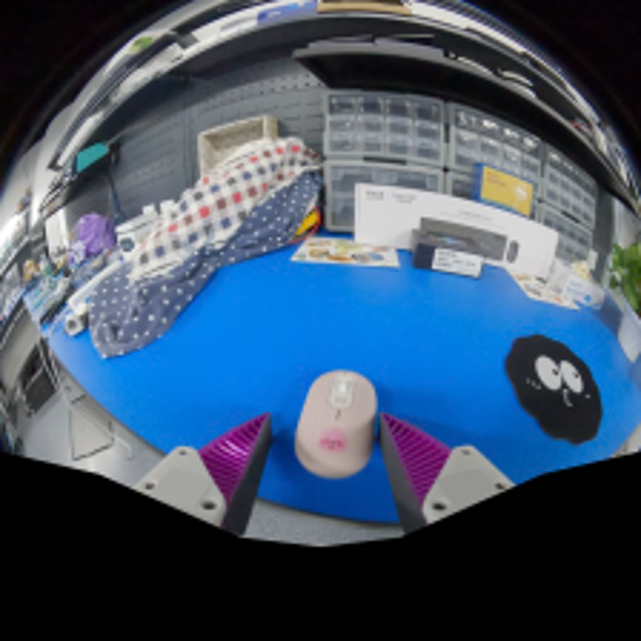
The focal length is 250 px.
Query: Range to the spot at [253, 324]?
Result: Looks like 32.1 centimeters.
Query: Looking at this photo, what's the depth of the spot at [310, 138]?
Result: It's 61.6 centimeters away.
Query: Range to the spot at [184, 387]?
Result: 23.2 centimeters, roughly.
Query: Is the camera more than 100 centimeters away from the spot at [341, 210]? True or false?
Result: false
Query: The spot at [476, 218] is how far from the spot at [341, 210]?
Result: It comes to 32.6 centimeters.
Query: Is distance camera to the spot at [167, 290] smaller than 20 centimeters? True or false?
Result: false
